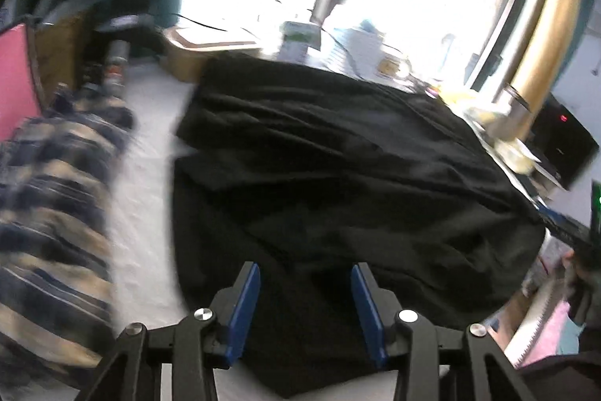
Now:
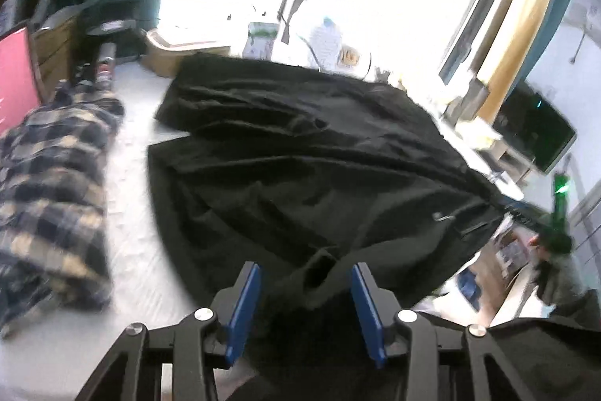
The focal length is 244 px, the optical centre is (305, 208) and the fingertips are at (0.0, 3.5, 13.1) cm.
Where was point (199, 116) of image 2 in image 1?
[228, 131]
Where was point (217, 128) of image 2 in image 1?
[250, 145]
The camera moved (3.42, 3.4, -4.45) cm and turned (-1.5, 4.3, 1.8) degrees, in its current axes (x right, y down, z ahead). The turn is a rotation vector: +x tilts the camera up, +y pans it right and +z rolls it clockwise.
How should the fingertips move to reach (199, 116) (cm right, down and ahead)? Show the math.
Match in image 1: (228, 131)
Lens distortion: too large to triangulate
Depth by eye: about 24.8 cm
Right of the camera: about -12.2 cm
Down from the camera: about -10.7 cm
From the fingertips = (right, down, depth) - fingertips = (-12.2, -10.7, 24.8) - (0.0, 3.5, 13.1) = (-12.2, -14.2, 11.7) cm
If I closed now, would that point be between the fingertips? no
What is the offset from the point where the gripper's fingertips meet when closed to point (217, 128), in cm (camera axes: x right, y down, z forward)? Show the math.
Match in image 1: (250, 145)
Lens distortion: too large to triangulate
Depth by eye: about 24.0 cm
Right of the camera: about -9.5 cm
Down from the camera: about -8.6 cm
From the fingertips = (right, down, depth) - fingertips = (-9.5, -8.6, 24.0) - (0.0, 3.5, 13.1) = (-9.5, -12.1, 10.9) cm
If I closed now, would that point be between the fingertips? no
